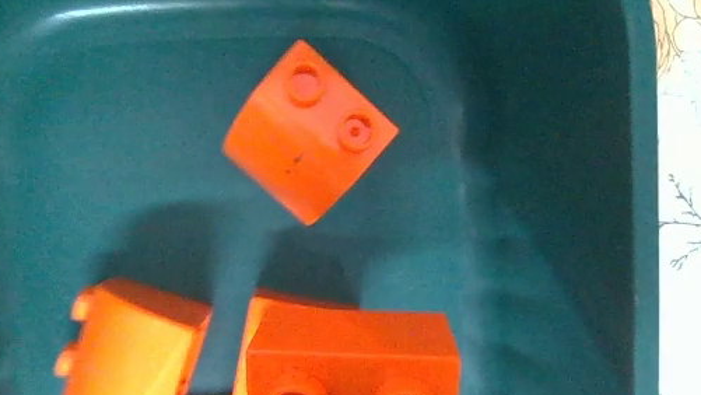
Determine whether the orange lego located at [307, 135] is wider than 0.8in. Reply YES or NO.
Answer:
YES
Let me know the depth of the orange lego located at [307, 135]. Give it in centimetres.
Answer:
12.8cm
